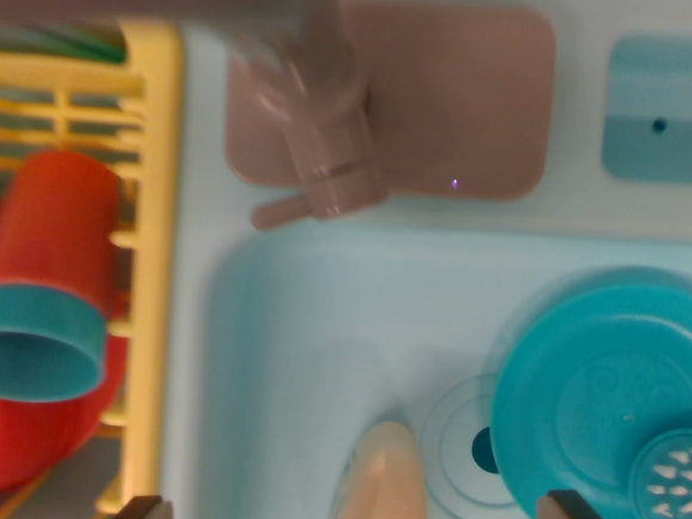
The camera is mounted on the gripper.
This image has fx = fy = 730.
* **which farther the cream-coloured detergent bottle near (384, 487) or the teal plate near (605, 404):** The teal plate
* **the drain near (479, 451) distance from viewpoint:** 27.5 cm
* **viewer distance to the point at (497, 472):** 27.5 cm
* **distance from the yellow rack near (150, 265) to the teal plate near (605, 404):** 16.7 cm
* **the yellow rack near (150, 265) depth:** 20.2 cm
* **distance from camera to the pink faucet near (330, 145):** 15.1 cm
* **the pale blue toy sink near (294, 325)/the point at (457, 213) closer to camera:** The point at (457, 213)
